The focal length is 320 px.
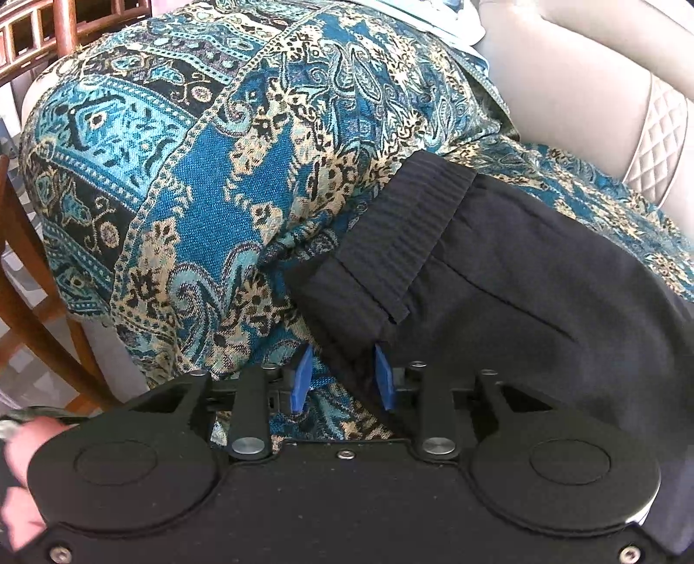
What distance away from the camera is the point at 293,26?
8.92 inches

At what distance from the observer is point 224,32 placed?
0.604 ft

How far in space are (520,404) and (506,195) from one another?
17.1 centimetres

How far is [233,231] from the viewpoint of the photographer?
0.168 meters

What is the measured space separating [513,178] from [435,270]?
0.218m

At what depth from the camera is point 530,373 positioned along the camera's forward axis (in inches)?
5.88

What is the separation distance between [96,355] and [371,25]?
689 mm

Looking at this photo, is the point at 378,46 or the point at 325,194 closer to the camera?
the point at 325,194

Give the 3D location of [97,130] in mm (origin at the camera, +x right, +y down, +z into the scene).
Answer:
(-143, -82, 129)

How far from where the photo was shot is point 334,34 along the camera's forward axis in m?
0.247

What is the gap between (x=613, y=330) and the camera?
15.6 cm

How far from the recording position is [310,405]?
158 mm

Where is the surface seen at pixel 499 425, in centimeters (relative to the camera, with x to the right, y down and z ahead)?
(3.5, 3.5, 6.3)

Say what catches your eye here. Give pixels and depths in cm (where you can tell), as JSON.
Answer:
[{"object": "elastic waistband", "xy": [404, 229], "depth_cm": 19.0}, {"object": "blue patterned throw", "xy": [207, 172], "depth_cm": 16.3}, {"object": "wooden chair", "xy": [26, 242]}]

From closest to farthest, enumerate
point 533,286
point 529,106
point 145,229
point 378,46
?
point 145,229
point 533,286
point 378,46
point 529,106

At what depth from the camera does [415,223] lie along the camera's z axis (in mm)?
193

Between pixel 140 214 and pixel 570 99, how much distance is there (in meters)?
0.562

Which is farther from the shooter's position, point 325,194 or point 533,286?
point 325,194
